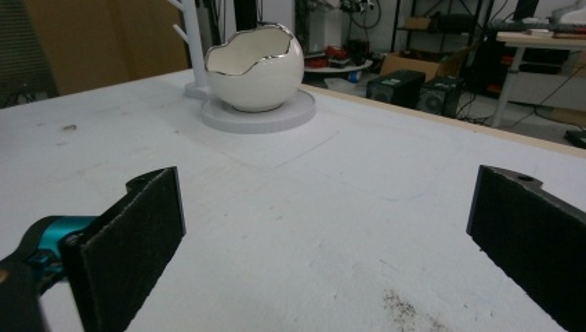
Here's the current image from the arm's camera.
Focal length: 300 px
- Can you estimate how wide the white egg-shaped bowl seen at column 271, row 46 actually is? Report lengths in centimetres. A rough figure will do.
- 13 cm
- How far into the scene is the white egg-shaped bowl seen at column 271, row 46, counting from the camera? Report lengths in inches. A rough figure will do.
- 17 in
